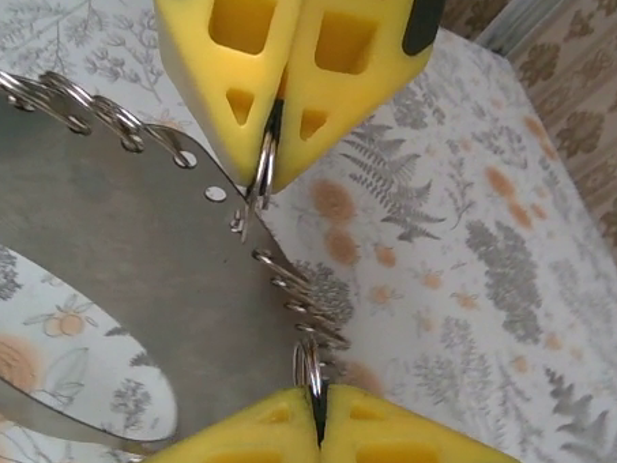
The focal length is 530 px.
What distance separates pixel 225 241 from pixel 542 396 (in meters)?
0.38

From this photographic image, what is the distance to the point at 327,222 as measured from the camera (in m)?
0.39

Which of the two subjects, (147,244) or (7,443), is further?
(7,443)

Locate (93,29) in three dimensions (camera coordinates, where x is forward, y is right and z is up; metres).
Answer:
(0.374, -0.154, 0.145)

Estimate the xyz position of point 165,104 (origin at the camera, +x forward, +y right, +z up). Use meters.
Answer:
(0.370, -0.100, 0.089)

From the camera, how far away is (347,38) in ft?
0.32

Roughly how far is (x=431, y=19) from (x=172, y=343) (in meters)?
0.10

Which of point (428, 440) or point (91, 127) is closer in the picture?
point (428, 440)

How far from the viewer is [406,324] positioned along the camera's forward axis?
374 millimetres

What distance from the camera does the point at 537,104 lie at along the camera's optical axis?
2.519 ft

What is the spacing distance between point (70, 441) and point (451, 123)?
476 millimetres

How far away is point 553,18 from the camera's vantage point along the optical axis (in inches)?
30.28

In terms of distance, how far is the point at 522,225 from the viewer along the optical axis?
532 mm

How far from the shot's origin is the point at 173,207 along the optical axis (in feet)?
0.36

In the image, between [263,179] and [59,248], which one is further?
[59,248]

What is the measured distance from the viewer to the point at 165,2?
0.287 ft

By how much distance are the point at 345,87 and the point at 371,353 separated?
0.27 meters
